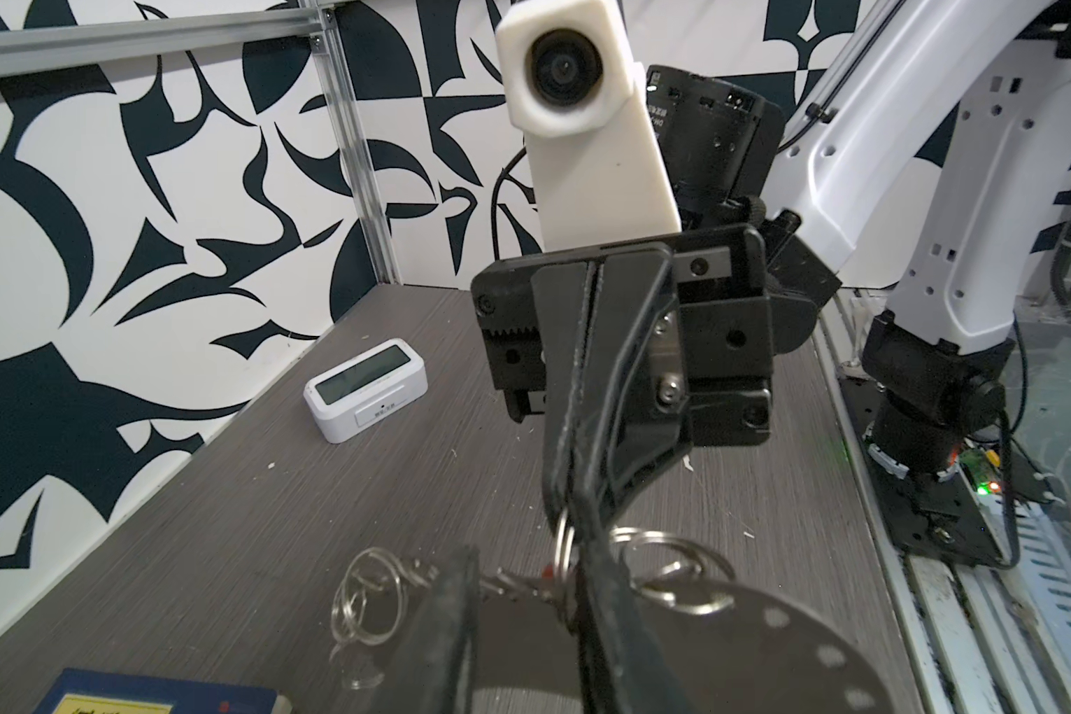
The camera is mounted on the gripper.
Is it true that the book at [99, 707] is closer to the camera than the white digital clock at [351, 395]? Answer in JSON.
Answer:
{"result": "yes"}
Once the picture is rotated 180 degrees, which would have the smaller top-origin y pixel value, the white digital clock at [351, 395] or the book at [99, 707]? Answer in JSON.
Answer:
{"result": "the book"}
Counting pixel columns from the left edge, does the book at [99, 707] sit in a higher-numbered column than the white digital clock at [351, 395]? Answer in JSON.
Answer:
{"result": "no"}
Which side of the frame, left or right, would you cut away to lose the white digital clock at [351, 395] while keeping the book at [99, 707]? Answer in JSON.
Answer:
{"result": "right"}
